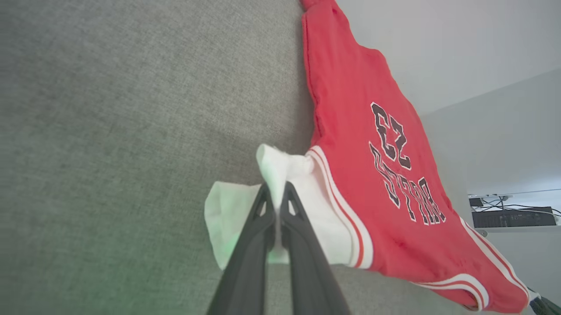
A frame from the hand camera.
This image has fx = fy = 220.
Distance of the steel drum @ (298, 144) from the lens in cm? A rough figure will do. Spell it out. Not in view
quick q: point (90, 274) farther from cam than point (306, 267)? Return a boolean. True
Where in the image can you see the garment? (351, 110)
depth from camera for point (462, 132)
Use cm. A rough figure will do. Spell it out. Seventy-six centimetres
